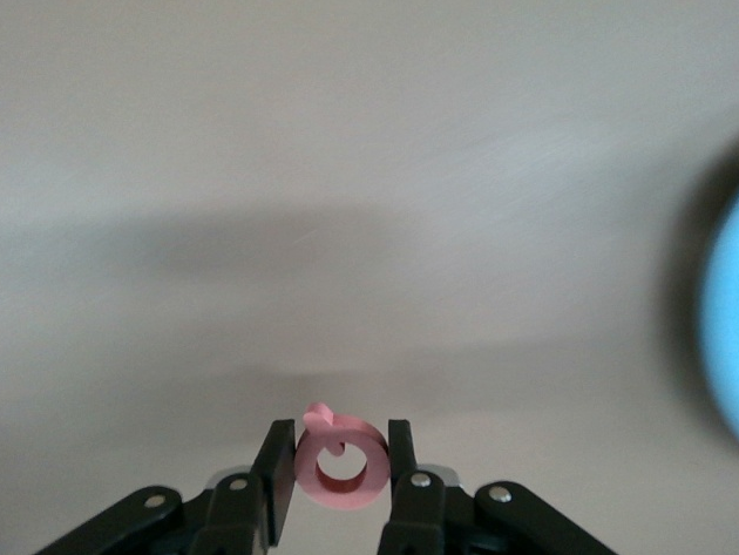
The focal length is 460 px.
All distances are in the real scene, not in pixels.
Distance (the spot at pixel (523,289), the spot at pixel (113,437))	21.5cm.
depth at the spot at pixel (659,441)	22.9cm.
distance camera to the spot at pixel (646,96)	20.5cm.
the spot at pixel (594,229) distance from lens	21.3cm.
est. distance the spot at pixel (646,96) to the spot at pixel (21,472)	35.2cm.
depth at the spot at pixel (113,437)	22.4cm.
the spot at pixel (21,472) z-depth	22.6cm.
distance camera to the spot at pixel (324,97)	20.3cm.
